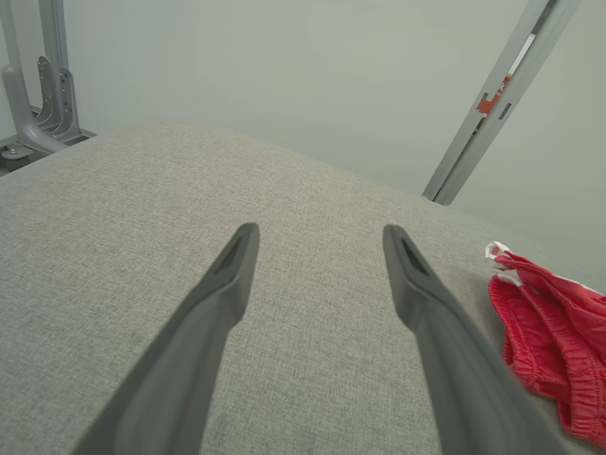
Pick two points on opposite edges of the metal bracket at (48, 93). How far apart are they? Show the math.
Real size ≈ 17.6 cm
Edge pixels: (48, 61), (48, 126)
Apparent size = 126 - 61 = 65 px
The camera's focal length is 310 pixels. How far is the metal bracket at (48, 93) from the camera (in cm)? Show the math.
Depth = focal length * real size / apparent size = 310 * 17.6 / 65 = 83.9 cm
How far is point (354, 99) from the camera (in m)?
0.675
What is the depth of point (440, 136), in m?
0.676
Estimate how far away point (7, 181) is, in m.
0.268
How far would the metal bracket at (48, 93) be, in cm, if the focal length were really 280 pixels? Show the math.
Depth = focal length * real size / apparent size = 280 * 17.6 / 65 = 75.8 cm
